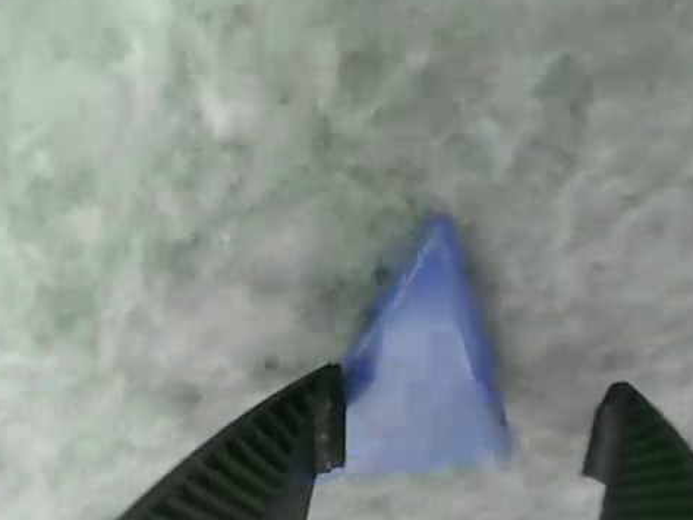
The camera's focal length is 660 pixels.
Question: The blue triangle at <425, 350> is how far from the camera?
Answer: Seen from the camera, the blue triangle at <425, 350> lies at a depth of 4.4 inches.

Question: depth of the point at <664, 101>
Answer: From the viewpoint of this photo, the point at <664, 101> is 3.9 inches away.

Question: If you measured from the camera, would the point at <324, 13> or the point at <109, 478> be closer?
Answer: The nearer to the camera, of the point at <324, 13> and the point at <109, 478>, is the point at <324, 13>.

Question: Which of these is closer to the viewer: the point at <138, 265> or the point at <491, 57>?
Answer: The point at <138, 265> and the point at <491, 57> differ in depth, and the closer of them is the point at <491, 57>.

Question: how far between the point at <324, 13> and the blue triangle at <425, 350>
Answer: Between the point at <324, 13> and the blue triangle at <425, 350>, the distance is 2.2 inches.

